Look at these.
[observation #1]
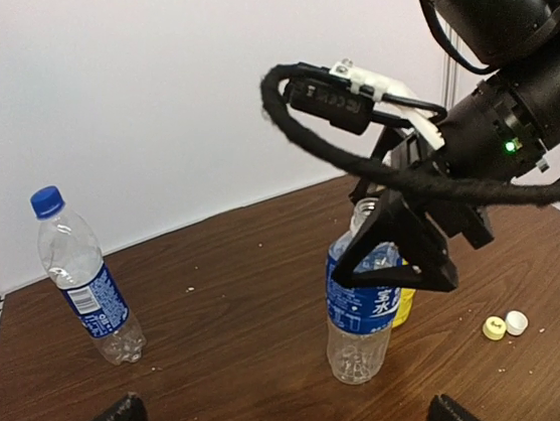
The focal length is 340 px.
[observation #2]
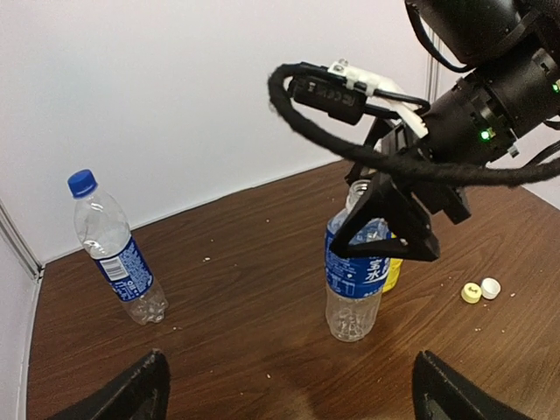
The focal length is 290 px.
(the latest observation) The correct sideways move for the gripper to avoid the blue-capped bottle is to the right.
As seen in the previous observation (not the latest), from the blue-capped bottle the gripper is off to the right.
